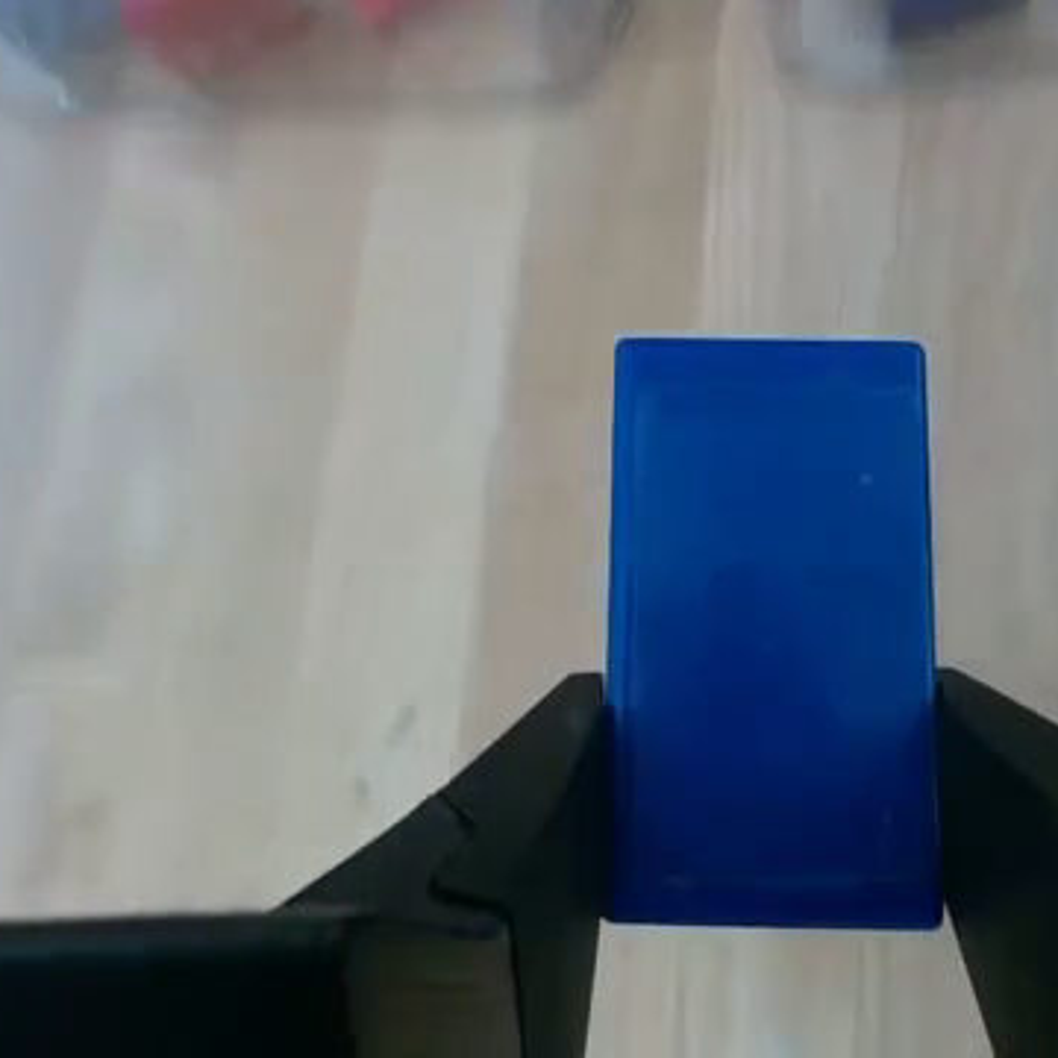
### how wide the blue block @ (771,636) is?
34 millimetres

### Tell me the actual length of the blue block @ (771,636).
63 millimetres

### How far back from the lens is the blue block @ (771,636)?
100 millimetres

